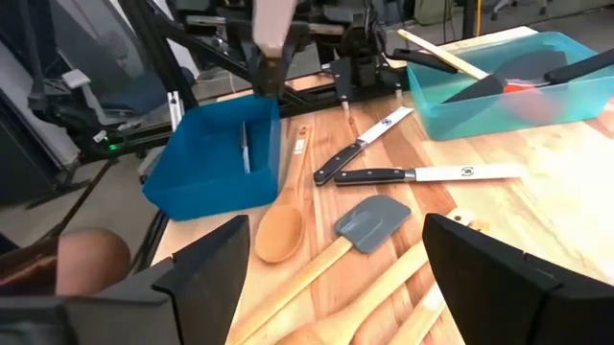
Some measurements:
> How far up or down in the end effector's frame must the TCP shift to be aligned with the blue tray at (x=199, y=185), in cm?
10.9 down
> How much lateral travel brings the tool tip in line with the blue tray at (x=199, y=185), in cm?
16.6 left
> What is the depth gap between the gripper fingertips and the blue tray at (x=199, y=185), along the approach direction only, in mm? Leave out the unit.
290
